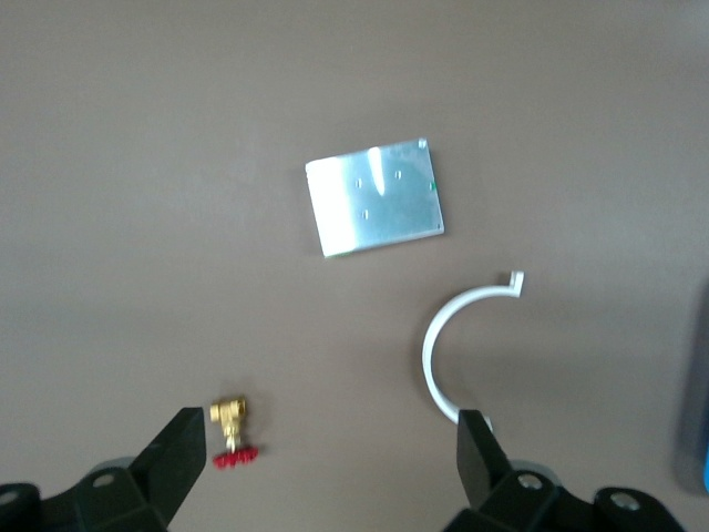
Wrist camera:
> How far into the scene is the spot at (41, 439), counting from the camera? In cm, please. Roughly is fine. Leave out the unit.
52
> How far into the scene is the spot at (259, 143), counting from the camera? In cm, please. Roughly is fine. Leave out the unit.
49
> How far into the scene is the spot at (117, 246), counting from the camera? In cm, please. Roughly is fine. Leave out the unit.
51
